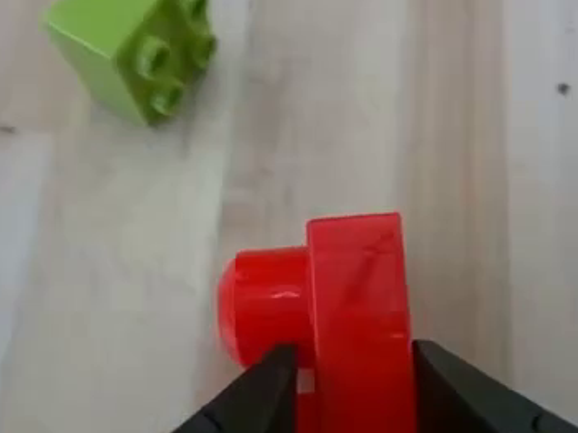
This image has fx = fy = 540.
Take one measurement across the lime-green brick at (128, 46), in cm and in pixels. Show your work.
True size ≈ 3.4 cm
Opposite edges: (58, 46), (214, 46)
Apparent size = 214 − 58 = 156 px
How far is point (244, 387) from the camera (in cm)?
8.3
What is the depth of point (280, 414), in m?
0.080
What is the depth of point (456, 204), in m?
0.120
